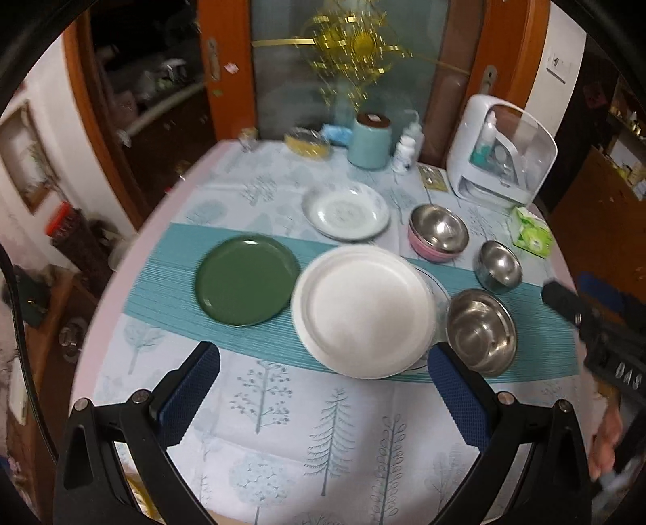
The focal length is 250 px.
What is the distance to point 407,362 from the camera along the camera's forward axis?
0.340 m

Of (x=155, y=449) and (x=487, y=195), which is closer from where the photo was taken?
(x=155, y=449)

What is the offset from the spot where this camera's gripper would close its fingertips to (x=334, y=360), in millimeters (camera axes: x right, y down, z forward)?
(17, 82, 191)

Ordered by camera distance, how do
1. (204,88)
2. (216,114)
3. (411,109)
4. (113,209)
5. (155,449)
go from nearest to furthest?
(155,449), (411,109), (216,114), (113,209), (204,88)

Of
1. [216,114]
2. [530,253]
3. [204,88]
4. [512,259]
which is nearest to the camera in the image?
[512,259]

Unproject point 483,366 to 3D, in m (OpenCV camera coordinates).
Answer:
(0.263, 0.151, 0.320)

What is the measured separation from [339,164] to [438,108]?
353 millimetres

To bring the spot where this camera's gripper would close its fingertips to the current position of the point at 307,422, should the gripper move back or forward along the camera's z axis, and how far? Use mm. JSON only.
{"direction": "forward", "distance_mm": 158}

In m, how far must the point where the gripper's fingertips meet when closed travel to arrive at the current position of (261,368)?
0.235

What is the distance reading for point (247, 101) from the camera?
1.923 feet

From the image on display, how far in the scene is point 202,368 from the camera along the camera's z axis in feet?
0.294

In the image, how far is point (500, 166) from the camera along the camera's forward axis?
17.61 inches

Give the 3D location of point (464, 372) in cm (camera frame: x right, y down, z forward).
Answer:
(5.6, 3.9, 8.0)

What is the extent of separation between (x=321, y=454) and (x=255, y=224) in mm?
420

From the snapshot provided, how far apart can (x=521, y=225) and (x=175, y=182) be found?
182.7cm

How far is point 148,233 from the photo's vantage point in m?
0.461

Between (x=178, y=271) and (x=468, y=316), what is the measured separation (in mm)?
524

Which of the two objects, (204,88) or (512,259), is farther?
(204,88)

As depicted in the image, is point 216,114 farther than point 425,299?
Yes

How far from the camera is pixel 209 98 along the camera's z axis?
60.2 centimetres

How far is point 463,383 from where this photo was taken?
0.075 m

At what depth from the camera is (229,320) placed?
1.184 ft

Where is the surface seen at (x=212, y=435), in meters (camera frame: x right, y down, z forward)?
(-0.149, 0.222, 0.264)

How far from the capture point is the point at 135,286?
38.4 cm

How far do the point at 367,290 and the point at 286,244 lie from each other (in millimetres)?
169

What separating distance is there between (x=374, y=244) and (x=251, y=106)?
55.5 cm

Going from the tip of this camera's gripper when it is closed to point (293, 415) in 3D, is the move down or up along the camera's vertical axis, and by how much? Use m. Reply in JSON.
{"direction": "down", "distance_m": 0.154}
